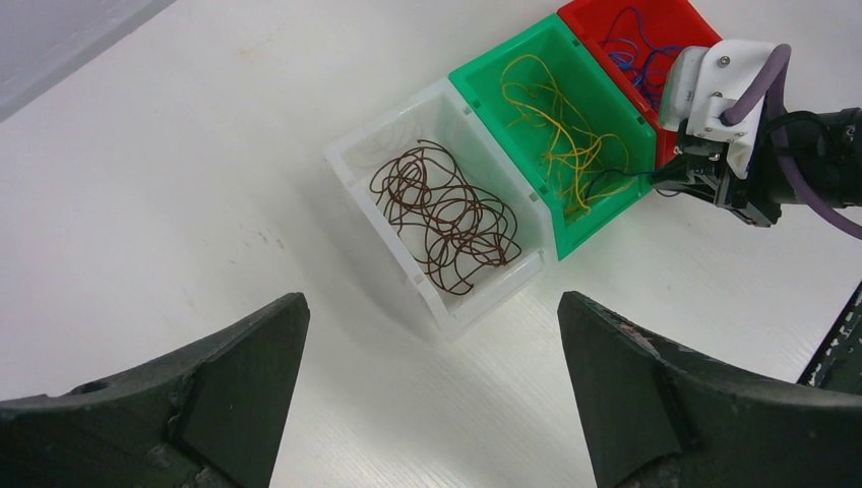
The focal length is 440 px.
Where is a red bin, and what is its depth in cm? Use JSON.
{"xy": [674, 24], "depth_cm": 41.7}
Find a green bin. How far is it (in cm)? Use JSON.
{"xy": [549, 41], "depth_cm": 39.3}
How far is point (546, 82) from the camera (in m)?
0.429
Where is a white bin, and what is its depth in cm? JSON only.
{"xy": [435, 117], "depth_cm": 38.9}
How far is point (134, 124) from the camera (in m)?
0.401
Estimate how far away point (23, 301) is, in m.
0.358
